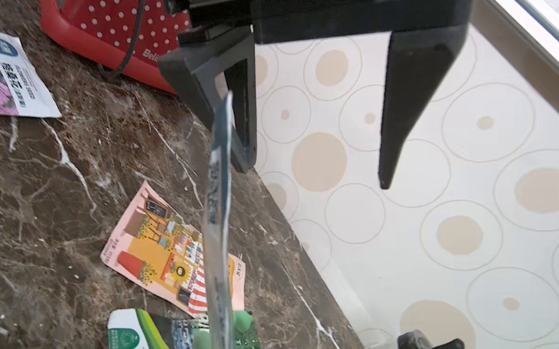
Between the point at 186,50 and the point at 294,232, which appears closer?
the point at 186,50

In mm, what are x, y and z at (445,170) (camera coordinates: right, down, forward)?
(250, -1, 535)

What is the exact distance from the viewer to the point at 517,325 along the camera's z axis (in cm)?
49.6

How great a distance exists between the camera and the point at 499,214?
19.89 inches

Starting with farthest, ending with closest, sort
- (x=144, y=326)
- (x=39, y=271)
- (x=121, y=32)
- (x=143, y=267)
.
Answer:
(x=121, y=32)
(x=143, y=267)
(x=144, y=326)
(x=39, y=271)

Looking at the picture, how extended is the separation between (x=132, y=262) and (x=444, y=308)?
0.497 metres

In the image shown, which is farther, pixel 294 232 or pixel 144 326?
pixel 294 232

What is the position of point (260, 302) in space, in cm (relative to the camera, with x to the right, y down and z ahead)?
(-2.6, 15.6, 39.0)

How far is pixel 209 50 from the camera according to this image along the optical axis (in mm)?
156

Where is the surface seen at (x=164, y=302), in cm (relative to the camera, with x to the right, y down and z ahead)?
(-11.2, 11.7, 27.8)

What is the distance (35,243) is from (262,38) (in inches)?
8.98

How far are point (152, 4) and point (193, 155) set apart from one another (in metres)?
0.192

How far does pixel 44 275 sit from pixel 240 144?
179mm

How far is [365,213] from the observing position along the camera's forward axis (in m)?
0.586

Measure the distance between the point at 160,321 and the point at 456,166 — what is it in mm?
478

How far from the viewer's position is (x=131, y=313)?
0.776ft

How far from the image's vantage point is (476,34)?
0.518 m

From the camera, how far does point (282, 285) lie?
0.453 meters

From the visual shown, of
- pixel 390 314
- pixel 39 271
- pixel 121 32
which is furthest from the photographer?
pixel 390 314

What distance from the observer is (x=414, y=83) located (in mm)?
120

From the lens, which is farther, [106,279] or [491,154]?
[491,154]

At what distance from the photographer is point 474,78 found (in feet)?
1.701

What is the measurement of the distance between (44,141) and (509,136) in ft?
1.934
